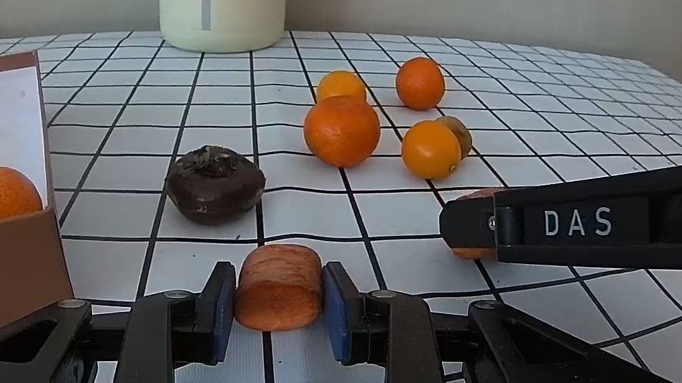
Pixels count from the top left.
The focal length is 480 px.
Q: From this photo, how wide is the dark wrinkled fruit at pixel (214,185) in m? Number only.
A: 0.037
